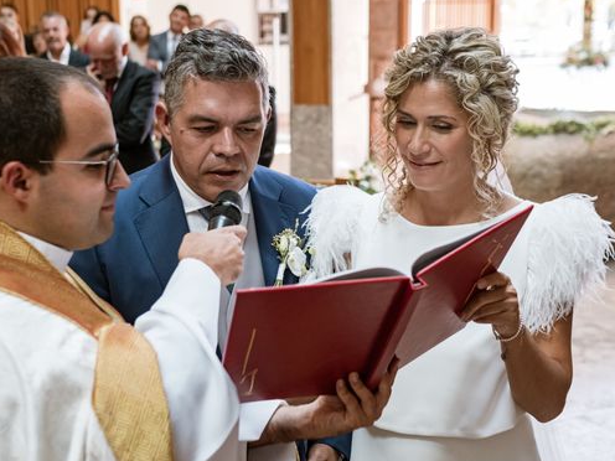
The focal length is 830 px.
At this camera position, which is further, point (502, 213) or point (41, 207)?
point (502, 213)

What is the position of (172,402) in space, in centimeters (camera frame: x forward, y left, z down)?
(128, 21, 27)

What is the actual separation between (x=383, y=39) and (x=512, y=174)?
3.33 metres

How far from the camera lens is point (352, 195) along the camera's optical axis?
2135mm

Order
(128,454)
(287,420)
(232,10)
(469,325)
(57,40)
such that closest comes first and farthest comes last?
1. (128,454)
2. (287,420)
3. (469,325)
4. (57,40)
5. (232,10)

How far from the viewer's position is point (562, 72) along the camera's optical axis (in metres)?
10.5

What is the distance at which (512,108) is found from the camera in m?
1.96

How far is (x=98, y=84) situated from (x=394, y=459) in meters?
1.09

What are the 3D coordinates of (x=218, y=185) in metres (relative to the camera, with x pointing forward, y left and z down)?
(1.97, 0.21, -0.11)

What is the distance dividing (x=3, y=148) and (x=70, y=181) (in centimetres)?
12

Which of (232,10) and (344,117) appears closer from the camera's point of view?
(344,117)

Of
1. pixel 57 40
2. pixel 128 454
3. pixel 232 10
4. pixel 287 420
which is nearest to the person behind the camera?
pixel 128 454

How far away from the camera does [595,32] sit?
9.04 metres

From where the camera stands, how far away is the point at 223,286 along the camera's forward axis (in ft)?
5.01

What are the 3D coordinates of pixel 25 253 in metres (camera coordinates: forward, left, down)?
(1.36, 0.47, 0.04)

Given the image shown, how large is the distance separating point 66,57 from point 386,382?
253 inches

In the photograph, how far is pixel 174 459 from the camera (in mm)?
1292

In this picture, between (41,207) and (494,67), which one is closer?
(41,207)

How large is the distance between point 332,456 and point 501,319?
61cm

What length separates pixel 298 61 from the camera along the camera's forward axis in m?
7.69

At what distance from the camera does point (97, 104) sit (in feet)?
4.74

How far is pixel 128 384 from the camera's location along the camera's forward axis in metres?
1.25

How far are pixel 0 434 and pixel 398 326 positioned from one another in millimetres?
635
